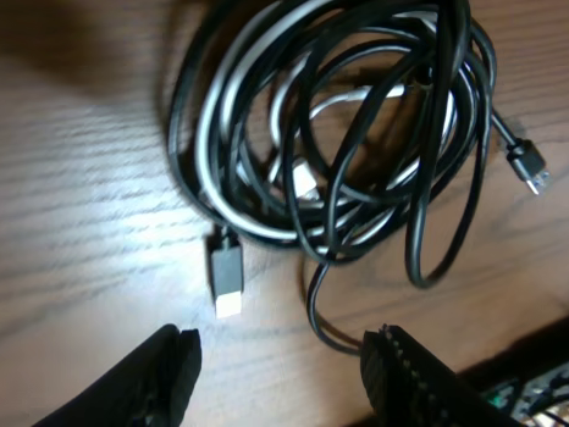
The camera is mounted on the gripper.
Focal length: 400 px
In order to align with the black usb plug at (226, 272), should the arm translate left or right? Left
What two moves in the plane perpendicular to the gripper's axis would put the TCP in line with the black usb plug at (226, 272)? Left by 2.4 centimetres, then down by 3.0 centimetres
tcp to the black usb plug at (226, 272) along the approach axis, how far 7.4 centimetres
